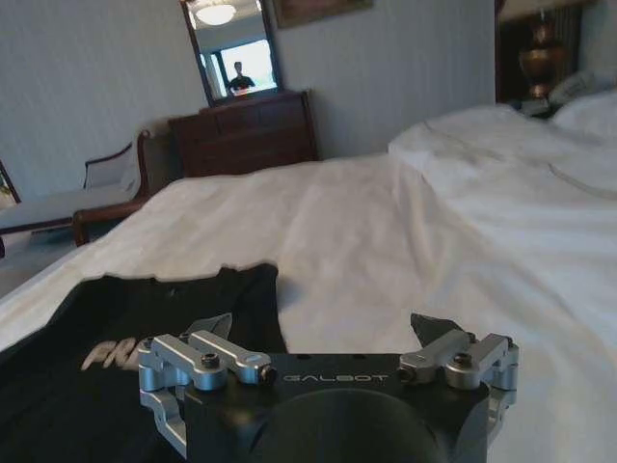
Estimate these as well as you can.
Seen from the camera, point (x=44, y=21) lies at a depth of 3.3 m.
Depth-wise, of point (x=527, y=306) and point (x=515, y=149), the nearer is point (x=527, y=306).
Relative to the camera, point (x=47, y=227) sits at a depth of 3.3 m.
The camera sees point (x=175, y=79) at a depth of 3.4 m.
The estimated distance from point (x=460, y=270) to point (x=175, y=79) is 3.5 m.
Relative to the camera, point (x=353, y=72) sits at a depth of 3.3 m.
